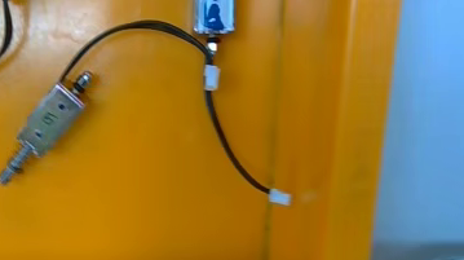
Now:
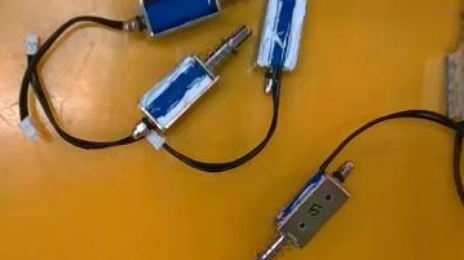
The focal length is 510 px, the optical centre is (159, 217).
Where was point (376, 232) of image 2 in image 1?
[129, 145]
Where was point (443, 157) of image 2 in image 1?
[194, 73]
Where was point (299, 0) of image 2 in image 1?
out of view
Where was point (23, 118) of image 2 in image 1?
out of view
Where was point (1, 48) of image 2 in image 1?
out of view
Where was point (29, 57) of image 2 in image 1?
out of view
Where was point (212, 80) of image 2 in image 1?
out of view
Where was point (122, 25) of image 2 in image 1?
out of view
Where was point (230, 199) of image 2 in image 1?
out of view
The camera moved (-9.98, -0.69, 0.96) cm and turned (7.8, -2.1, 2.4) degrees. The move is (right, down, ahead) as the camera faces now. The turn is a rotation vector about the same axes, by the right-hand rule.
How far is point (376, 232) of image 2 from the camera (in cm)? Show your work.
In image 1: (129, 145)
Lens distortion: small
Corrected for the turn = (129, 145) rotated by (-7.8, 2.1, -2.4) degrees = (146, 216)
Parallax in x = 146 − 376 = -230 px
Pixels from centre = 146 − 159 = -13 px
Depth = (focal length × move right − pixels from centre × move ahead) ÷ parallax = (510 × (-9.98) − (-13) × 0.96) ÷ (-230) = (-5089.8 − (-12.48)) ÷ (-230) = -5077.32 ÷ (-230) = 22.1 cm
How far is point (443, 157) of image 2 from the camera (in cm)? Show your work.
In image 1: (194, 73)
Lens distortion: small
Corrected for the turn = (194, 73) rotated by (-7.8, 2.1, -2.4) degrees = (207, 144)
Parallax in x = 207 − 443 = -236 px
Pixels from centre = 207 − 159 = 48 px
Depth = (focal length × move right − pixels from centre × move ahead) ÷ parallax = (510 × (-9.98) − 48 × 0.96) ÷ (-236) = (-5089.8 − 46.08) ÷ (-236) = -5135.88 ÷ (-236) = 21.8 cm
